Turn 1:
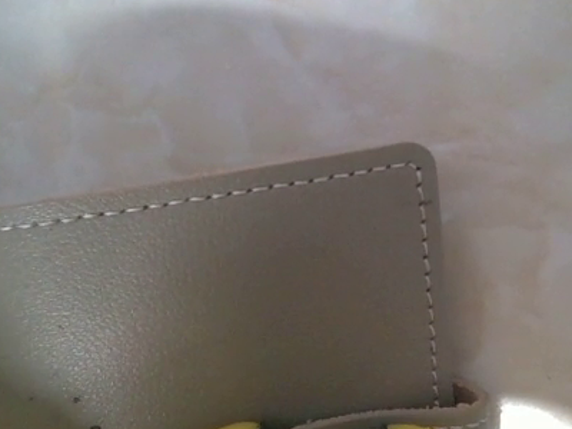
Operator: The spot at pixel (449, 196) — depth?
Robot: 9.8 cm.
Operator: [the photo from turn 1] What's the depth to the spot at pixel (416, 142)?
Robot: 9.9 cm.
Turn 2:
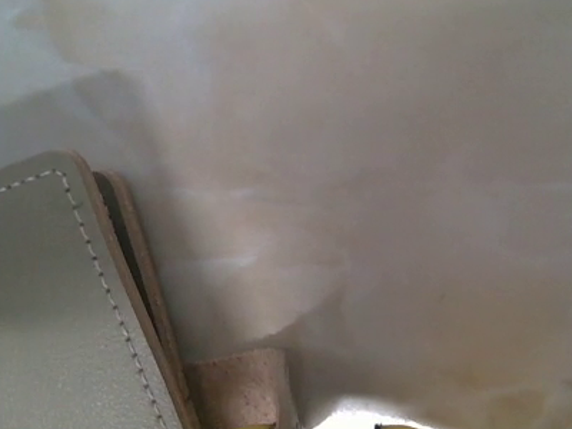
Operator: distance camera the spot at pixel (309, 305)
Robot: 10.2 cm.
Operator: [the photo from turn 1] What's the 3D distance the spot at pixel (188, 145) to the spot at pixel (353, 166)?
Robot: 4.4 cm.
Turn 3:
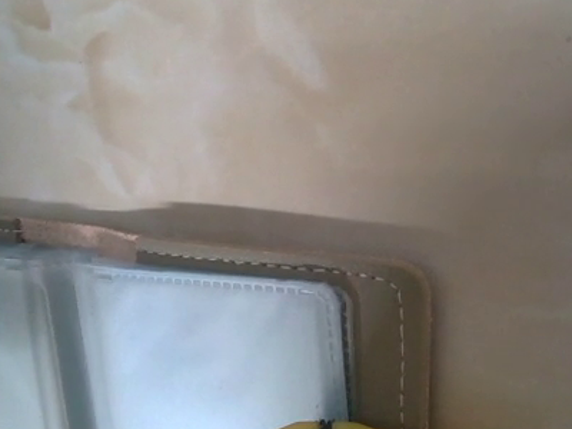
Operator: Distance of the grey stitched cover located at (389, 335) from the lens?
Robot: 9.1 cm.
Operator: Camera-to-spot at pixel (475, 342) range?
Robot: 8.6 cm.
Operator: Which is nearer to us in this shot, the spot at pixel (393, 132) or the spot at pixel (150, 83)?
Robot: The spot at pixel (393, 132).
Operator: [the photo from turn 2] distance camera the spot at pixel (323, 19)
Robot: 9.3 cm.
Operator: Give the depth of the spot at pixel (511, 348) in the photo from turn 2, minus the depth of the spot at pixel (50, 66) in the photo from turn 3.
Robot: -3.9 cm.
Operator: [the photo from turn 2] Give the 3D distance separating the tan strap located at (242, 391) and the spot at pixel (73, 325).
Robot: 3.3 cm.
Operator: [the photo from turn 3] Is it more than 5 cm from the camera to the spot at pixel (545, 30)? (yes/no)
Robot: Yes.
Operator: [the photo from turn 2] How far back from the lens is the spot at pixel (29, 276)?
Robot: 9.8 cm.
